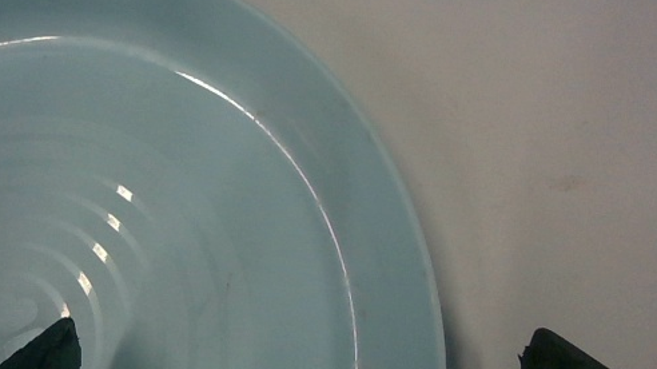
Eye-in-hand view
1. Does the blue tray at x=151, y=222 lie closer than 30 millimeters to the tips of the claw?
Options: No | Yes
No
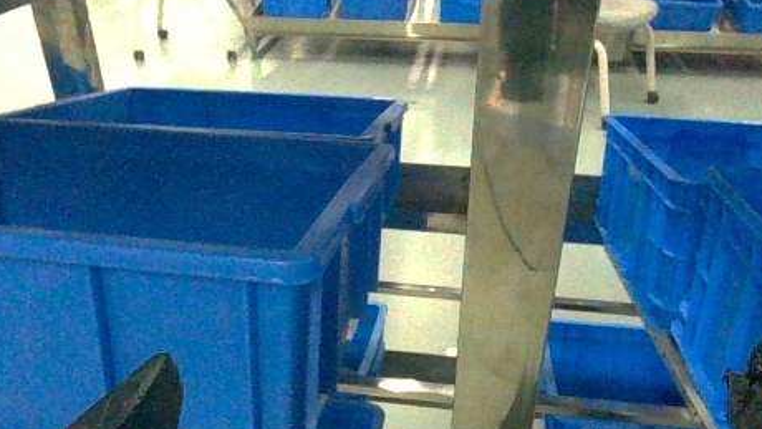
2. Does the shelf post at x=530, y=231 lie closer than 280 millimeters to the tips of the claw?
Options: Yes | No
Yes
